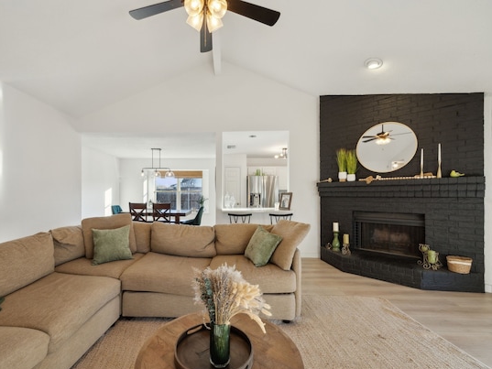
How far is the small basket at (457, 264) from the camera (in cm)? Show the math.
Endpoints: (446, 261), (472, 264)
True size ≈ 32.5 cm
Size in pixels = √((472 − 446)² + (264 − 261)²) = 26 px
Focal length ≈ 230 px
Distance = focal length × true size ÷ size in pixels = 230 × 32.5 ÷ 26 = 287.5 cm
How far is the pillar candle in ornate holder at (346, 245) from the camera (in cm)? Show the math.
Endpoints: (346, 233), (346, 254)
True size ≈ 34.5 cm
Size in pixels = 254 − 233 = 21 px
Distance = focal length × true size ÷ size in pixels = 230 × 34.5 ÷ 21 = 377.9 cm
